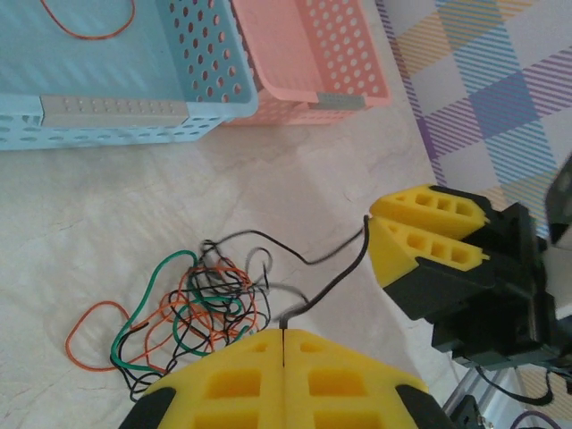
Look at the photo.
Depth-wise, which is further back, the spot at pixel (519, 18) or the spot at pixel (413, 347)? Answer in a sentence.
Seen from the camera, of the spot at pixel (519, 18) and the spot at pixel (413, 347) the further one is the spot at pixel (519, 18).
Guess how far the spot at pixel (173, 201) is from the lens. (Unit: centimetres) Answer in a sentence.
The spot at pixel (173, 201) appears at a camera distance of 29.0 cm.
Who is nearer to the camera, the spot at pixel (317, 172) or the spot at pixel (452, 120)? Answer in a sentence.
Between the spot at pixel (317, 172) and the spot at pixel (452, 120), the one more in the foreground is the spot at pixel (317, 172).
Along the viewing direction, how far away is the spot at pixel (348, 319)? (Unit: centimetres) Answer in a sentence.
The estimated depth of the spot at pixel (348, 319) from the camera is 39.1 cm.
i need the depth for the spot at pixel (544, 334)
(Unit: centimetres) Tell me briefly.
The depth of the spot at pixel (544, 334) is 17.2 cm.
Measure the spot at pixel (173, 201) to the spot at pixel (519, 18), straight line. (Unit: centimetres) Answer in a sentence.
As the crow flies, the spot at pixel (173, 201) to the spot at pixel (519, 18) is 64.4 cm.
